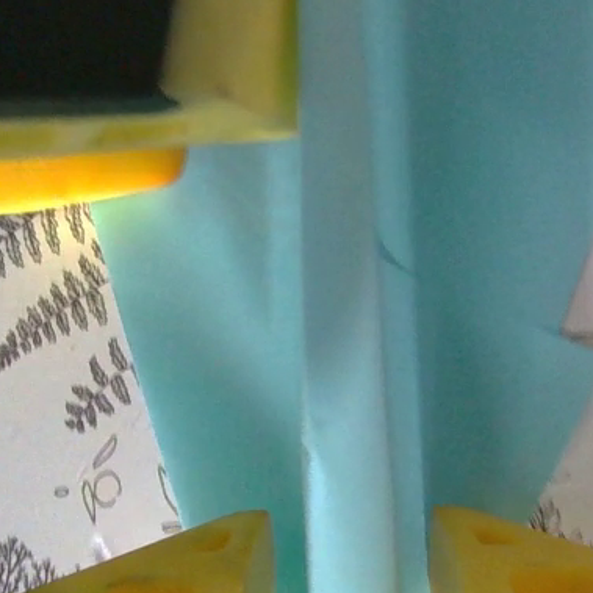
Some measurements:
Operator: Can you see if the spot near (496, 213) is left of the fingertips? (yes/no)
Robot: No
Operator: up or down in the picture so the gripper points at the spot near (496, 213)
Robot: up
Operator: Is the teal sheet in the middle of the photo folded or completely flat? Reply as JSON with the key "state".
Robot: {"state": "folded"}
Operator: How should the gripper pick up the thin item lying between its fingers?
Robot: Pinch a raised fold gently and lift slowly so it doesn't tear or slip.
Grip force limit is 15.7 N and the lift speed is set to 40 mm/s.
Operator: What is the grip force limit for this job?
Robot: 15.7 N
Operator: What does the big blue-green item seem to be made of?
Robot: Thin fabric or paper-like sheet
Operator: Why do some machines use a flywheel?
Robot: A flywheel stores spinning energy and helps keep the machine's speed steady.
